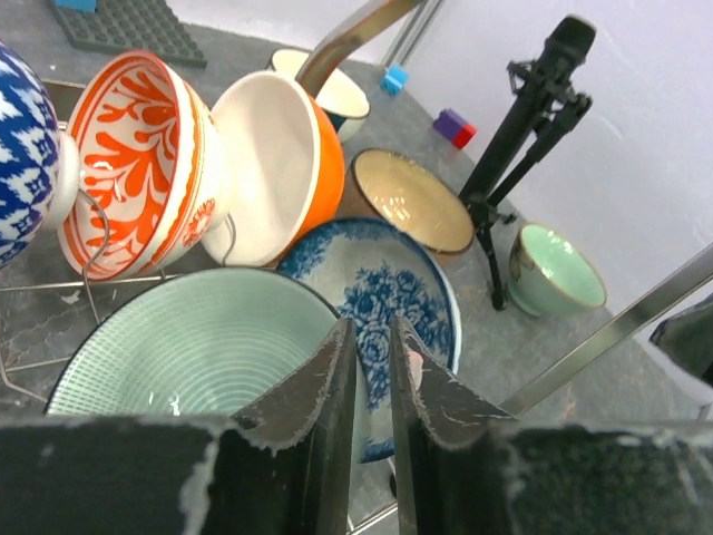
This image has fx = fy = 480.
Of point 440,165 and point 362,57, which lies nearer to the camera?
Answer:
Looking at point 440,165 and point 362,57, the camera sits closer to point 440,165.
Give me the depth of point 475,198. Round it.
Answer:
Point 475,198 has a depth from the camera of 0.56 m.
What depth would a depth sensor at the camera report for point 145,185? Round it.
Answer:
From where the picture was taken, point 145,185 is about 0.29 m away.
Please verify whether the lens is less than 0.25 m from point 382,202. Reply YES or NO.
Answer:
NO
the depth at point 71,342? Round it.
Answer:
From the lens, point 71,342 is about 0.27 m away.
